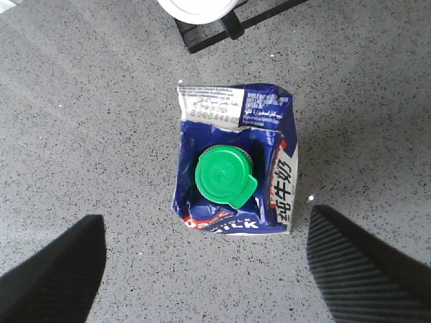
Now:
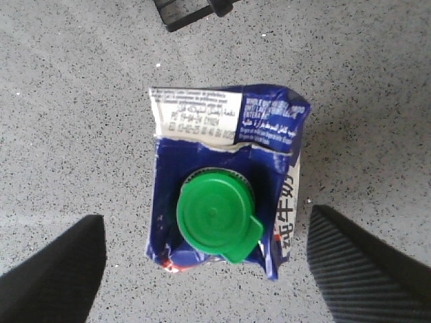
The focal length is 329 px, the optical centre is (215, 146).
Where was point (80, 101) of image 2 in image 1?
[113, 112]
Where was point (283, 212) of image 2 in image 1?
[281, 192]
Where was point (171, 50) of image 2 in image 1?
[192, 68]
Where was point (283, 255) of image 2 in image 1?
[278, 220]
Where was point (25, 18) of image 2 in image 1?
[68, 42]
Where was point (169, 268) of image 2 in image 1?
[188, 222]
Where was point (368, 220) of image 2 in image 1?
[364, 215]
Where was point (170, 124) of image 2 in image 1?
[191, 111]
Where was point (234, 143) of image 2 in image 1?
[238, 126]
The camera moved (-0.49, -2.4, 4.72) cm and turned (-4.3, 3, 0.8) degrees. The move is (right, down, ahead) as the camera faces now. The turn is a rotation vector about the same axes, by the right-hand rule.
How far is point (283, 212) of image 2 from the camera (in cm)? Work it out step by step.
Same point in image 1: (281, 192)
Lens distortion: small
With the camera's turn undone = (281, 192) rotated by (4.3, -3, -0.8) degrees = (263, 166)
Parallax in y = 166 − 212 = -46 px
Pixels from centre = 166 − 146 = 20 px
Depth = (focal length × move down − pixels from centre × move ahead) ÷ parallax = (329 × (-2.4) − 20 × 4.72) ÷ (-46) = (-789.6 − 94.4) ÷ (-46) = -884 ÷ (-46) = 19.2 cm
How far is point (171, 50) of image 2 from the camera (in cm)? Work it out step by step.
Same point in image 1: (192, 68)
Lens distortion: small
With the camera's turn undone = (192, 68) rotated by (4.3, -3, -0.8) degrees = (173, 41)
Parallax in y = 41 − 50 = -9 px, too small to triangulate
Depth by eye ≈ 36.8 cm
